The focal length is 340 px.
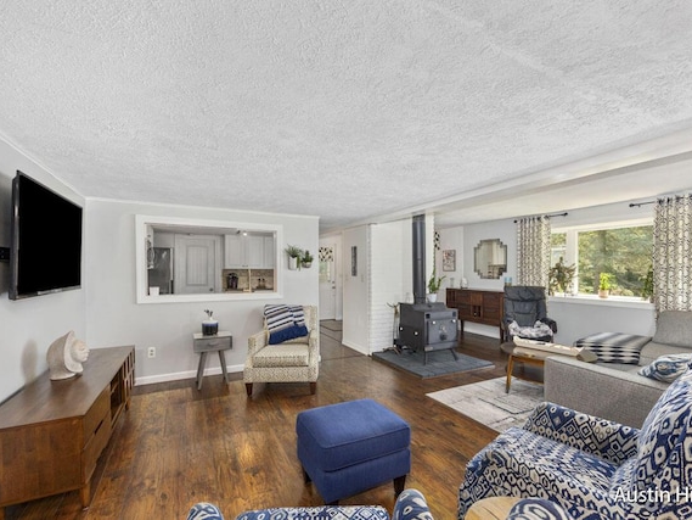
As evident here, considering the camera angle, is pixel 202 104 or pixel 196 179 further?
pixel 196 179

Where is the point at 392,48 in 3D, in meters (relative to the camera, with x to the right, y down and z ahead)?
(0.16, -0.75, 1.20)

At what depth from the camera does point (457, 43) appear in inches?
46.3

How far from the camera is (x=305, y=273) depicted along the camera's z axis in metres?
4.94

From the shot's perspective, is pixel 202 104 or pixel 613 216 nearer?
pixel 202 104

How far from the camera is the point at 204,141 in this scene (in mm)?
2119

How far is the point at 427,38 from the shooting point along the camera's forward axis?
45.3 inches

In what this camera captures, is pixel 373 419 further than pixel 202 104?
Yes

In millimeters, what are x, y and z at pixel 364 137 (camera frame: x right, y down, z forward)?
(111, -724, 2015)

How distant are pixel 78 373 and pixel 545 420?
304 cm

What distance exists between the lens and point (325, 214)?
4830mm

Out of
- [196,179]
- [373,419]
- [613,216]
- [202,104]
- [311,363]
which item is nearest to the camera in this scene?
[202,104]

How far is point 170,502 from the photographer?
6.50 ft

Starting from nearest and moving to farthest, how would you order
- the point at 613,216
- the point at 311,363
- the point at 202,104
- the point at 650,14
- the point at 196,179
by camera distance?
the point at 650,14 → the point at 202,104 → the point at 196,179 → the point at 311,363 → the point at 613,216

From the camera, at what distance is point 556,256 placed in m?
5.67

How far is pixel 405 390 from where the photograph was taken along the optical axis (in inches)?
147

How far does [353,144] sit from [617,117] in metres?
1.41

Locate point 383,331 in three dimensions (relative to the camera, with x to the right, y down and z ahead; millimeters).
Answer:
(610, 1142, 5438)

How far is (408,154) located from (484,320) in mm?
4601

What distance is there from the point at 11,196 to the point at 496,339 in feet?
21.6

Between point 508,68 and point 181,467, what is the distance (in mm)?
2934

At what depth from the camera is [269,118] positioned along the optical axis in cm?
179

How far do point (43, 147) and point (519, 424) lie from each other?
4.02 metres
